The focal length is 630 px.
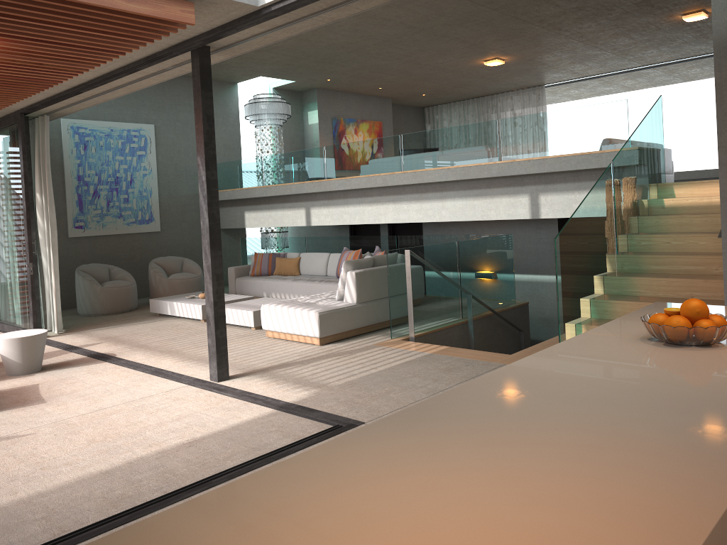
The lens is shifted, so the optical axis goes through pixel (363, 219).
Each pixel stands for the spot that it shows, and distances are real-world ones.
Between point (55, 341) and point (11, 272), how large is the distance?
1.41 metres

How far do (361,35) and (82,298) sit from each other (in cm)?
613

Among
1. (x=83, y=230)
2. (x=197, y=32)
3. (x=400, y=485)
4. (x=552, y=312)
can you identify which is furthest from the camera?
(x=83, y=230)

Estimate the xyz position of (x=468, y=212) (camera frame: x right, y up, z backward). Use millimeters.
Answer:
(1480, 103, -8806)

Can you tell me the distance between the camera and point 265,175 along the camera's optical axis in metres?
11.7

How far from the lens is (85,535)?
2.91 meters

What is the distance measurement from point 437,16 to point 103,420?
7332mm

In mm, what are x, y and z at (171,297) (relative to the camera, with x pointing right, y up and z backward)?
(-2945, -1194, -9622)

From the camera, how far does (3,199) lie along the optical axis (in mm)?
8612

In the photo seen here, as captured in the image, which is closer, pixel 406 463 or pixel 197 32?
pixel 406 463

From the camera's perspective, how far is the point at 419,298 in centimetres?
728

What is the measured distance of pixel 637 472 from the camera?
48.5 inches

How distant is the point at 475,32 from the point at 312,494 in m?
10.2

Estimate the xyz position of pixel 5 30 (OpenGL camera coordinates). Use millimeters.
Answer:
(-2403, 1274, -4210)

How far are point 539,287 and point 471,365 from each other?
186 inches

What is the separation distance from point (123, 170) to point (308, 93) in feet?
16.0

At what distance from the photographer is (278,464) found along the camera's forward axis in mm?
1367

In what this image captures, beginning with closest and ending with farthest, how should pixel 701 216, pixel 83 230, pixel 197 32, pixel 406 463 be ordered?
pixel 406 463 → pixel 197 32 → pixel 701 216 → pixel 83 230

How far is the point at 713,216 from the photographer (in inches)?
241

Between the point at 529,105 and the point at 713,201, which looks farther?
the point at 529,105

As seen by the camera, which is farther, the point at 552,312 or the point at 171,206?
the point at 171,206

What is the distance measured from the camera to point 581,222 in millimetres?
5604

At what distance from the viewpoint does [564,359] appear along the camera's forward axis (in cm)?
213
